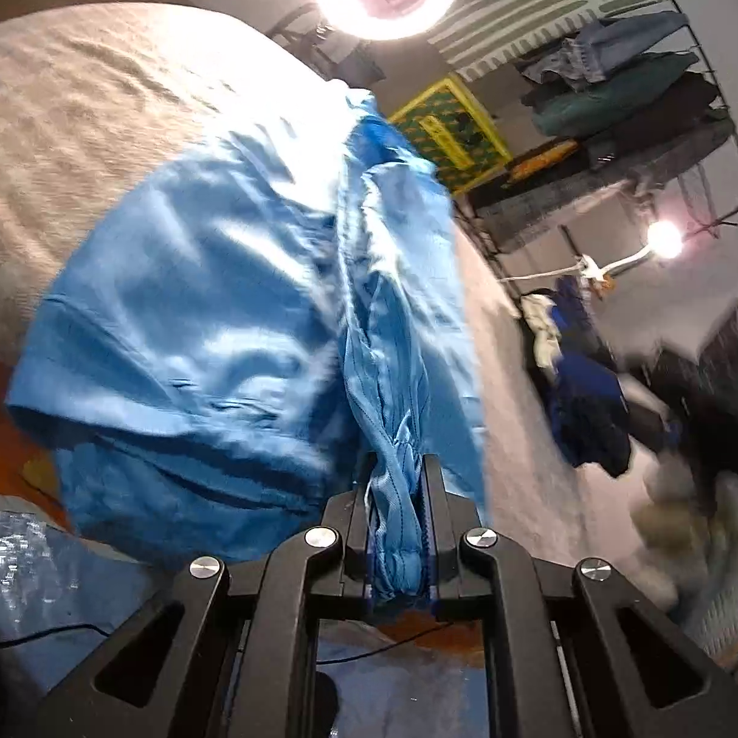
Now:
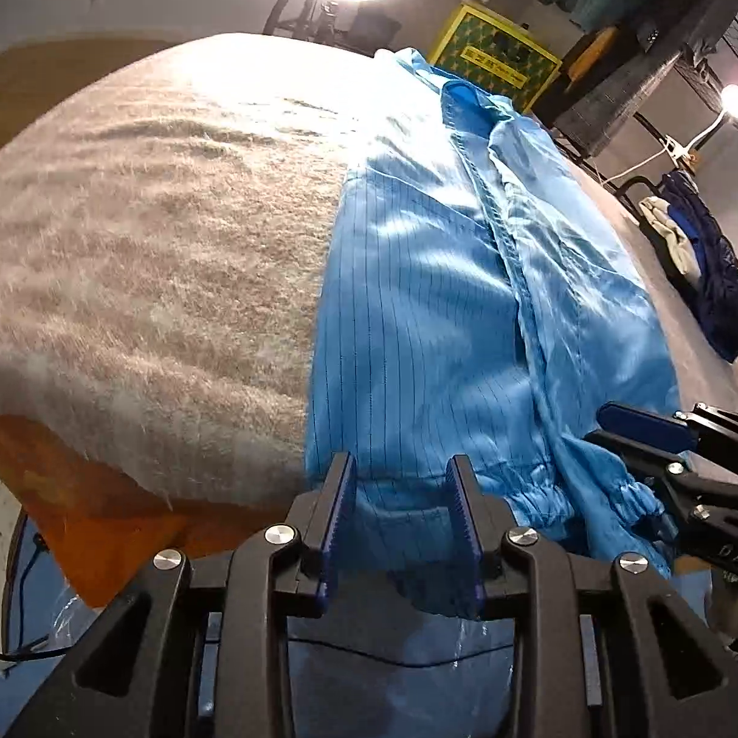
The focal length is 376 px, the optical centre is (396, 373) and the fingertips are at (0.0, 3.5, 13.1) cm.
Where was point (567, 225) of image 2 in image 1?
[404, 263]
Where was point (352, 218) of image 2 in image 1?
[179, 163]
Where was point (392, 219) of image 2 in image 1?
[218, 183]
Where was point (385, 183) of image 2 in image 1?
[232, 154]
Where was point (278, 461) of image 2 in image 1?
[14, 295]
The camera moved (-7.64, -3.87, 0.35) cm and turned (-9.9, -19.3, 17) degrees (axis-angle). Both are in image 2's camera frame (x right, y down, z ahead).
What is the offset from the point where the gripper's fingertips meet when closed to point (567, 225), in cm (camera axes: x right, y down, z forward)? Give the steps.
Match in image 1: (404, 263)
Lens distortion: too large to triangulate
Depth by eye ≈ 26.8 cm
Right of the camera ≈ 14.0 cm
Down from the camera ≈ -12.1 cm
From the fingertips = (right, down, depth) − fingertips = (14.0, -12.1, 26.8) − (0.0, 3.5, 13.1) = (14.0, -15.6, 13.7) cm
Between the fingers? no
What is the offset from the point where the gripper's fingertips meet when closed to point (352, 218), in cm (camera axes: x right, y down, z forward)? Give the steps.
Match in image 1: (179, 163)
Lens distortion: too large to triangulate
Depth by eye ≈ 16.8 cm
Right of the camera ≈ -2.1 cm
Down from the camera ≈ -7.4 cm
From the fingertips = (right, down, depth) − fingertips = (-2.1, -7.4, 16.8) − (0.0, 3.5, 13.1) = (-2.1, -10.9, 3.7) cm
Between the fingers? no
